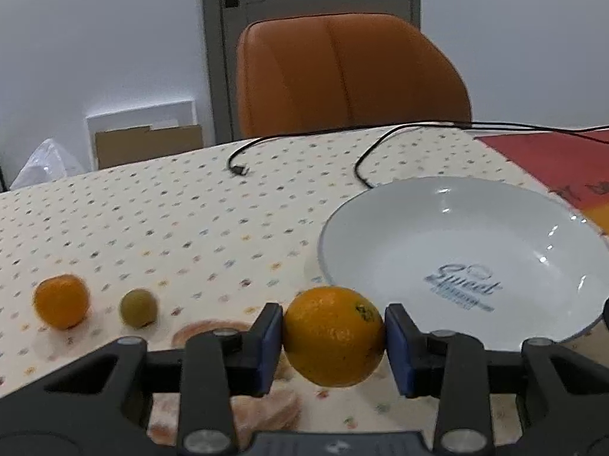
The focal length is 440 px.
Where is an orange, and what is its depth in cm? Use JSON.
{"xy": [333, 330], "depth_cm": 13.4}
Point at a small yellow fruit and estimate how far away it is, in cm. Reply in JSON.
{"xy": [139, 306], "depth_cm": 26.5}
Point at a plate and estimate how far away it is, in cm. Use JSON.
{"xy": [496, 262], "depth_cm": 32.0}
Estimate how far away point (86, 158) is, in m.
1.61
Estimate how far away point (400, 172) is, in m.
0.48
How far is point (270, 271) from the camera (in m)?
0.33
